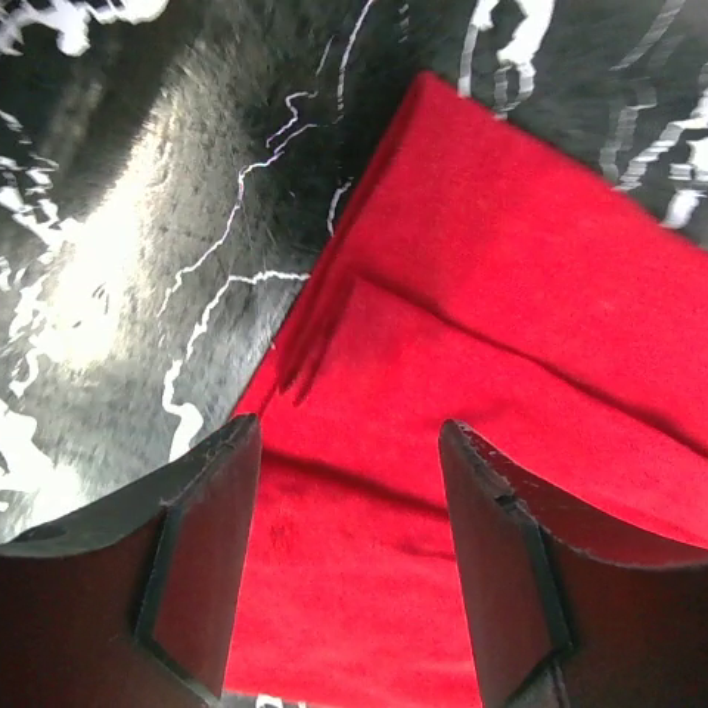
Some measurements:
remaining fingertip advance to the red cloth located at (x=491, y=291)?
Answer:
~0.045 m
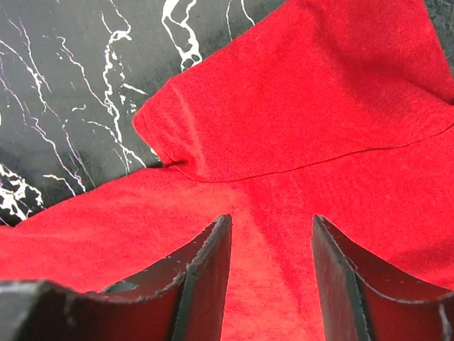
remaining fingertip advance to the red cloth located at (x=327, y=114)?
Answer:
~0.086 m
